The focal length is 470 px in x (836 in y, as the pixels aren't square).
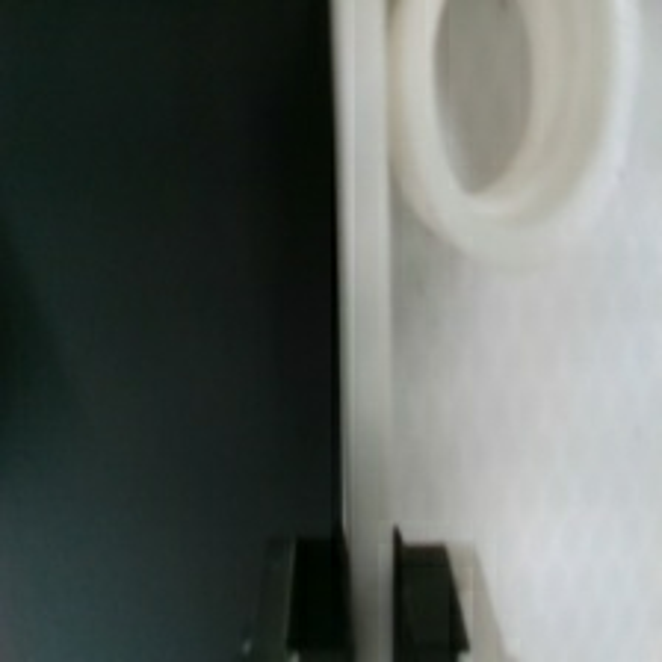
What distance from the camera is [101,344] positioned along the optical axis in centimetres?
12.4

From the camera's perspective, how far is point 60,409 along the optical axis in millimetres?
125

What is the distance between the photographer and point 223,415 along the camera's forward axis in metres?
0.127

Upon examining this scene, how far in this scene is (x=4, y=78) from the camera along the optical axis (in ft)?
0.374

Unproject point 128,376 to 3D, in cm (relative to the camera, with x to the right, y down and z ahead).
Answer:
(-5.5, 0.8, 12.5)

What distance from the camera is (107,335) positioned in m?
0.123

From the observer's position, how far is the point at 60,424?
12.6 cm

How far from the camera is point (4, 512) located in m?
0.128

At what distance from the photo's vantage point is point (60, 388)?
125mm

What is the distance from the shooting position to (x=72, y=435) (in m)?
0.126
